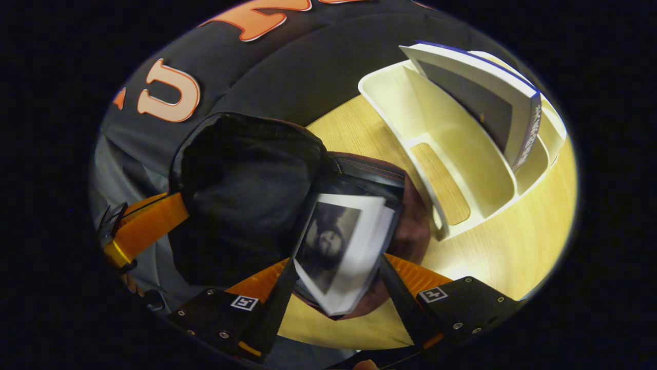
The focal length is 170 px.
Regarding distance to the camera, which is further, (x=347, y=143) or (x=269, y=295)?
(x=347, y=143)

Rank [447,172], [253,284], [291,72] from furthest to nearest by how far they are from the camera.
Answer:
1. [291,72]
2. [447,172]
3. [253,284]

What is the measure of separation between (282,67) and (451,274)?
587mm

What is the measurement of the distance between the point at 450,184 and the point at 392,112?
0.16 metres

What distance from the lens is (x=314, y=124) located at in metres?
0.51

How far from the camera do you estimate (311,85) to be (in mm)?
374

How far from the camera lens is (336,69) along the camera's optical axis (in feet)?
1.10

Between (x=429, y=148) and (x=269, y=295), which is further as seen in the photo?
(x=429, y=148)

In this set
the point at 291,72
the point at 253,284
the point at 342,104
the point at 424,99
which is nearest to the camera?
the point at 253,284

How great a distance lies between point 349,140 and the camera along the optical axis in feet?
1.29

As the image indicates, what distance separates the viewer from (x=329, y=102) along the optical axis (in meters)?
0.45

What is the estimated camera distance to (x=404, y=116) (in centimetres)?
23.5

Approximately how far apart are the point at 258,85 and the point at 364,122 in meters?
0.31

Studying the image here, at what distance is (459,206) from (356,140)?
11.01 inches

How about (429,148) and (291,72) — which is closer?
(429,148)

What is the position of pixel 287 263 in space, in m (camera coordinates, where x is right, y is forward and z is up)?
(-0.036, 0.126, -0.072)

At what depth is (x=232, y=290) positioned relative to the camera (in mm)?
70

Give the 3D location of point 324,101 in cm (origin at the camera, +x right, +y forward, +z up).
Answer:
(-1.6, 44.3, 30.8)

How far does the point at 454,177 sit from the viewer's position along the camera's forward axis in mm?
220

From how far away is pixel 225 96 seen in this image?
31.3 cm

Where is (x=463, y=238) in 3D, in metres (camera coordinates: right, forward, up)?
(0.193, 0.169, -0.081)

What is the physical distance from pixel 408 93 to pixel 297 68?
29.6 centimetres

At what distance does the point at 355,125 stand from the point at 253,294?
17.13 inches
